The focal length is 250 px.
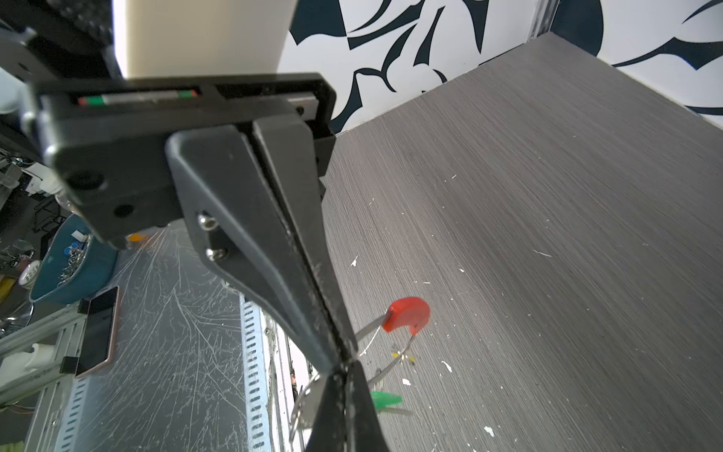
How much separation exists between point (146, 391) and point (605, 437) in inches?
26.17

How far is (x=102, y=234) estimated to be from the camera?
0.088 metres

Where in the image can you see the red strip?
(407,313)

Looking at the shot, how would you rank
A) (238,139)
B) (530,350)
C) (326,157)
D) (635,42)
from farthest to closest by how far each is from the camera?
(635,42) → (530,350) → (326,157) → (238,139)

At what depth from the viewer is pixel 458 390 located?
1.093 ft

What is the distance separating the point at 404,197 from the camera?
49.5 cm

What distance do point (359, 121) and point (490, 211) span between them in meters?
0.426

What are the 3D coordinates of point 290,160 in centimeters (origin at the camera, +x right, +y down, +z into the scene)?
(-2.0, -2.3, 9.2)

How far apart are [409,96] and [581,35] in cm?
37.9

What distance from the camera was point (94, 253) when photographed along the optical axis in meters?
0.581

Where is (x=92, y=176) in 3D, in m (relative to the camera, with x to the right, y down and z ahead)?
(-0.072, -0.014, 0.072)

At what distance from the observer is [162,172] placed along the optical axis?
0.082 m

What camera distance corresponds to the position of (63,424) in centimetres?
46.5

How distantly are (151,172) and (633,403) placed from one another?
482mm

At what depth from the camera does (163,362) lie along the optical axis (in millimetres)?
467

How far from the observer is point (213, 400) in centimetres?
41.0

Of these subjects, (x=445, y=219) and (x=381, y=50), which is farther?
(x=381, y=50)
